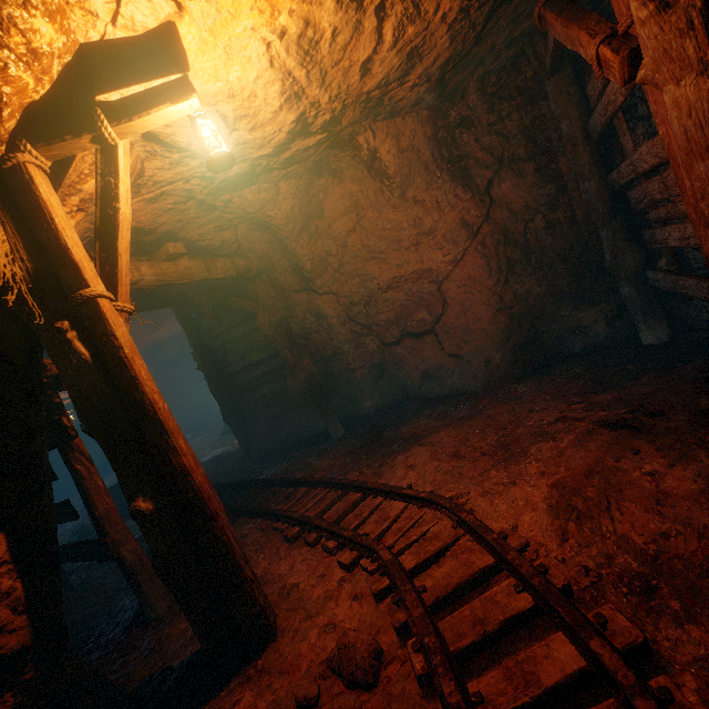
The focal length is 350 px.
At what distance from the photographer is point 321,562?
139 inches

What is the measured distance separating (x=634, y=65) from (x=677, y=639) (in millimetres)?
3238

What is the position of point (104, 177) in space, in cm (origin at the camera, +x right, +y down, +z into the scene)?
(-194, -137, 275)

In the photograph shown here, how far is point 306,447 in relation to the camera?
304 inches

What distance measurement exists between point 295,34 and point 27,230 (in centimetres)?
265

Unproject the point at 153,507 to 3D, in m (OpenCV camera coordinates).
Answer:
(-1.47, 1.12, 2.59)

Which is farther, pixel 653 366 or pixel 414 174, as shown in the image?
pixel 414 174

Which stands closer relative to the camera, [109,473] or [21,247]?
[21,247]

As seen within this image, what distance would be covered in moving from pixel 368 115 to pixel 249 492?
6.30 meters

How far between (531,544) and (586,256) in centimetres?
471

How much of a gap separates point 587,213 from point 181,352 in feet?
68.4

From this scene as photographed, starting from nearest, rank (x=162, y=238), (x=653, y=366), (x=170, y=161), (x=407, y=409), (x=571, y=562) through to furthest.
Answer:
(x=571, y=562)
(x=170, y=161)
(x=653, y=366)
(x=162, y=238)
(x=407, y=409)

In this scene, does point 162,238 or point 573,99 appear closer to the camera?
point 573,99

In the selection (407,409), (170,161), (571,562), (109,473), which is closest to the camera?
(571,562)

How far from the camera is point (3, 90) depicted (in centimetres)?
218

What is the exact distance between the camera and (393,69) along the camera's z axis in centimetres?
412

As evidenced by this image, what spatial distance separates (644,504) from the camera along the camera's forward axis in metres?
2.47

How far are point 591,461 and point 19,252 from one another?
457 cm

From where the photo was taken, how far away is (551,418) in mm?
4000

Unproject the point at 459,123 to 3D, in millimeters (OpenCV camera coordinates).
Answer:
(1652, -3645, 5594)

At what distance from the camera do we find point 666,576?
6.67 ft

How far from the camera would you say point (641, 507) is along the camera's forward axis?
8.04 ft

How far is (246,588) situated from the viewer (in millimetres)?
2734
